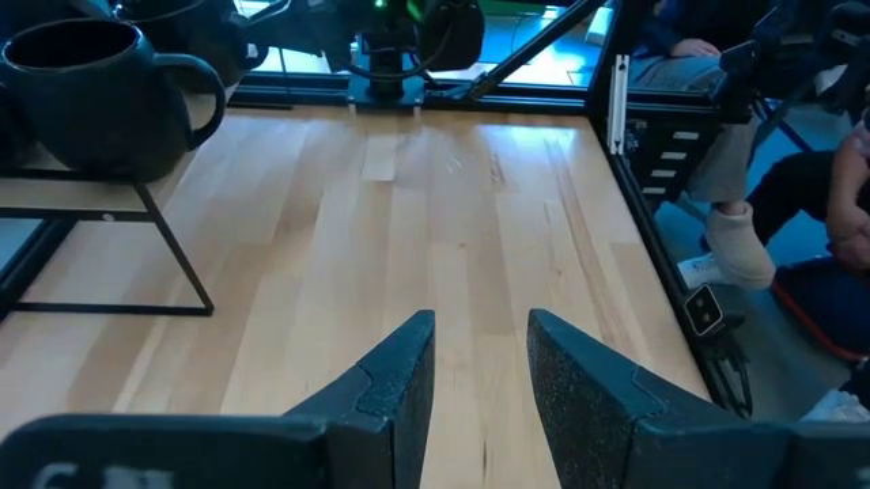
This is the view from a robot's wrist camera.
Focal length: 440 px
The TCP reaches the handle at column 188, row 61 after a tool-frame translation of twenty-one centimetres to the left, eight centimetres up and twenty-eight centimetres forward.
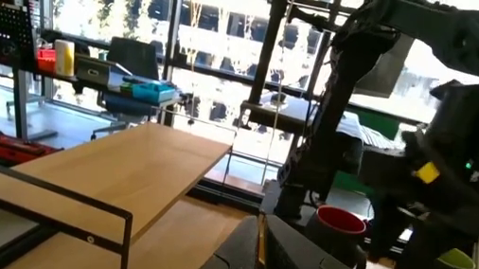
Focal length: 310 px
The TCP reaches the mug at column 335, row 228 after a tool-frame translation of sixteen centimetres to the right, twenty centimetres down and thirty-five centimetres forward.
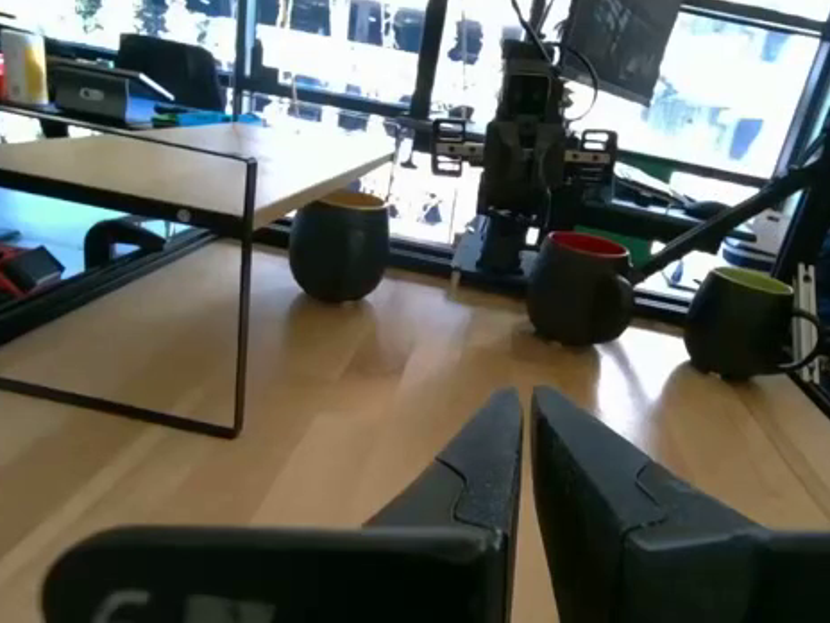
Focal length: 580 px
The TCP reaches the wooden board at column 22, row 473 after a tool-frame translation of twenty-six centimetres to the left, fourteen centimetres down and seventeen centimetres forward.
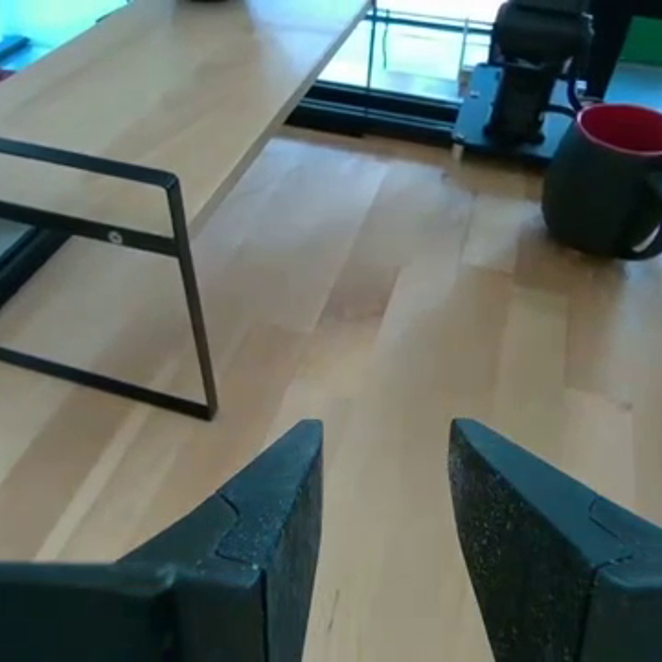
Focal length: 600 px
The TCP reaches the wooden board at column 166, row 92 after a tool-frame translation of twelve centimetres to the left, seven centimetres up and thirty-four centimetres forward.
